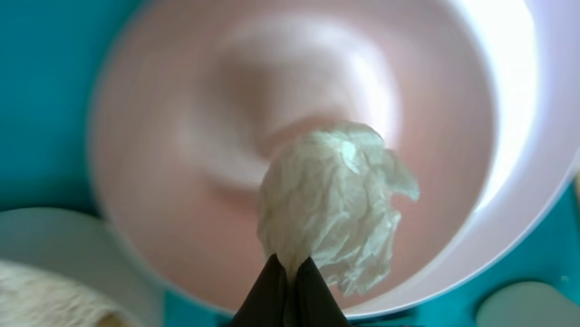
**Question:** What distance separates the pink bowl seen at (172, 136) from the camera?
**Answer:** 126 millimeters.

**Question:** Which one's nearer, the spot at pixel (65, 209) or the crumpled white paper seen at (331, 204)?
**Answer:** The crumpled white paper seen at (331, 204).

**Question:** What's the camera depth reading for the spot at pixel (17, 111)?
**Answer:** 120 millimeters.

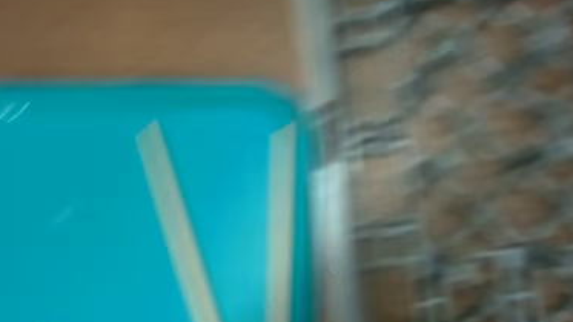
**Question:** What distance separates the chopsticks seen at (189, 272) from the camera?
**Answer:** 334 millimeters.

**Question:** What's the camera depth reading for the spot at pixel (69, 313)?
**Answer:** 344 millimeters.

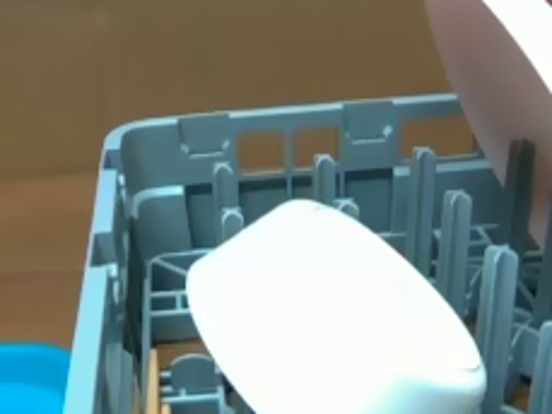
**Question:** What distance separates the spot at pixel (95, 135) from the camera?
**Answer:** 625 millimeters.

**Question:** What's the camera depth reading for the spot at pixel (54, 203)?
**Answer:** 594 millimeters.

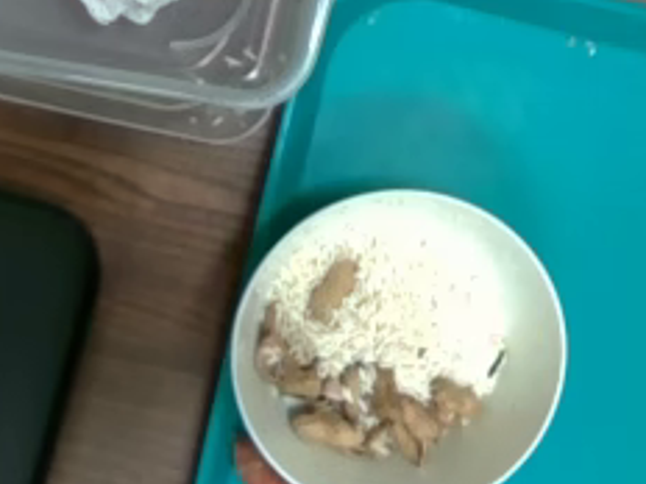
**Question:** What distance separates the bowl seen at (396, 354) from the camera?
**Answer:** 347 millimeters.

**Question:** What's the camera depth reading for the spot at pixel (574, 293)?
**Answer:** 377 millimeters.

